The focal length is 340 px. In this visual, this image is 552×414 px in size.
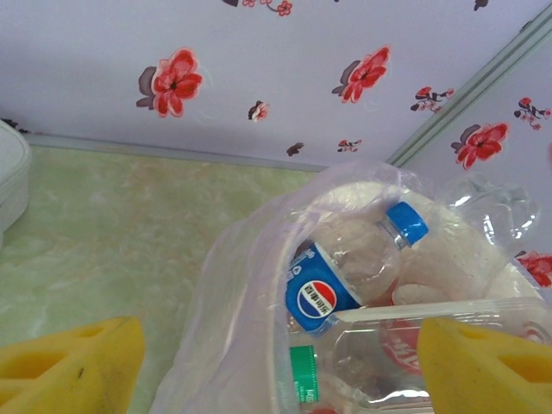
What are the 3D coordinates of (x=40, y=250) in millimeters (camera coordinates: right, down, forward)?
(-269, 50, 383)

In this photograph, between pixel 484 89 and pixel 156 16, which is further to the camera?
pixel 484 89

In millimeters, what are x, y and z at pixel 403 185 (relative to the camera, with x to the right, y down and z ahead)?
(93, -15, 247)

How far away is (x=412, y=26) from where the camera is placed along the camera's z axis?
1.811 feet

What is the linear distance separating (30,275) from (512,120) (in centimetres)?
84.5

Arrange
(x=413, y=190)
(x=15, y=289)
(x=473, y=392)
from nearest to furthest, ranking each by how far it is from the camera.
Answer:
(x=473, y=392) < (x=413, y=190) < (x=15, y=289)

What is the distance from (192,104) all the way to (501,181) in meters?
0.63

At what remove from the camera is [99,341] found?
2.79 inches

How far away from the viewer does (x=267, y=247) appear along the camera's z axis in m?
0.16

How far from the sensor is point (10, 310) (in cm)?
33.8

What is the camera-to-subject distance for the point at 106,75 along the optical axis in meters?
0.45

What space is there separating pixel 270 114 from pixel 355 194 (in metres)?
0.43

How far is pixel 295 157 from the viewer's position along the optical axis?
0.74 metres

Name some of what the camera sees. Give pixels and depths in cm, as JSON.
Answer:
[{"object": "green label", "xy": [304, 385], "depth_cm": 19.1}, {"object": "blue label", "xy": [321, 297], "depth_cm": 23.7}]

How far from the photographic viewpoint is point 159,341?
0.39 metres

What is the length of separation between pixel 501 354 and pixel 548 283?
2.407ft

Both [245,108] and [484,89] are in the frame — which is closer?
[245,108]

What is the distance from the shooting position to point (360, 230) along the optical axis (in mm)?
255
